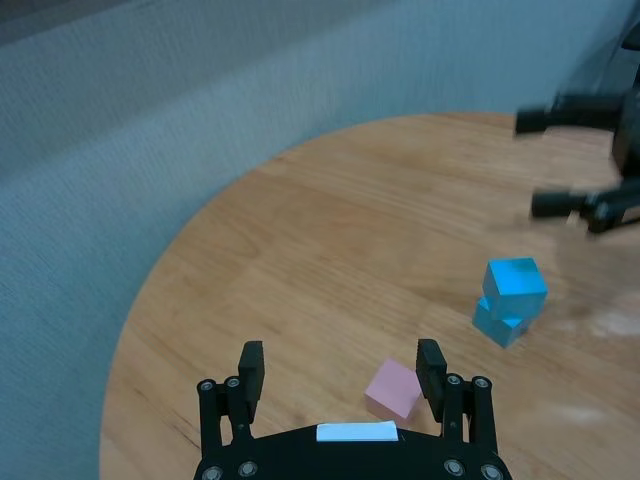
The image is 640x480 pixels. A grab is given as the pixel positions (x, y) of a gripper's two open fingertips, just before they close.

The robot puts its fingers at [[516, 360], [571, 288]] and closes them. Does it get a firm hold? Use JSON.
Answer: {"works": false, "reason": "slips"}

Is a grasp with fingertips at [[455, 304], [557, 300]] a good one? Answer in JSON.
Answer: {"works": true}

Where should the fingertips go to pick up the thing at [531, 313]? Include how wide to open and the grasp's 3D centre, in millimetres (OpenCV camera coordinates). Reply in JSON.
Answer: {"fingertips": [[465, 288], [555, 319]], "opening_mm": 62, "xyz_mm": [139, 42, 282]}

